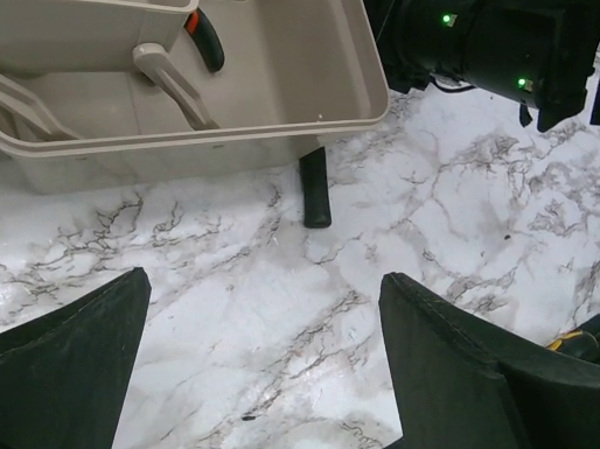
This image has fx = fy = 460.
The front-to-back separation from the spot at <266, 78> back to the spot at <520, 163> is 0.138 m.
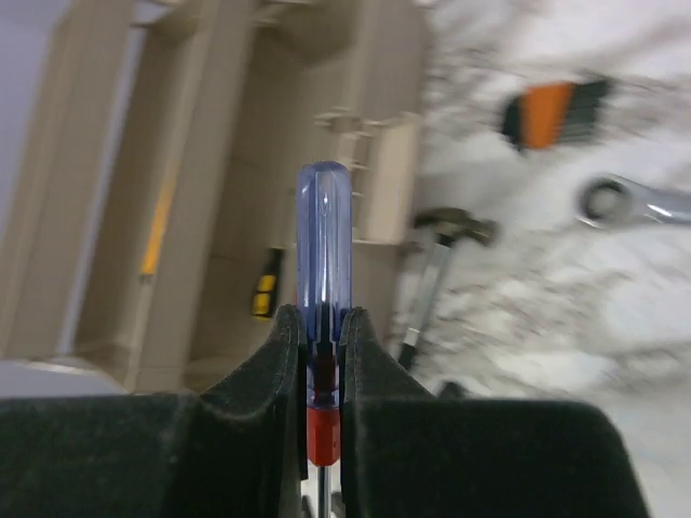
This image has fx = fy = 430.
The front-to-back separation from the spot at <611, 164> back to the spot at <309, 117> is 0.220 m.
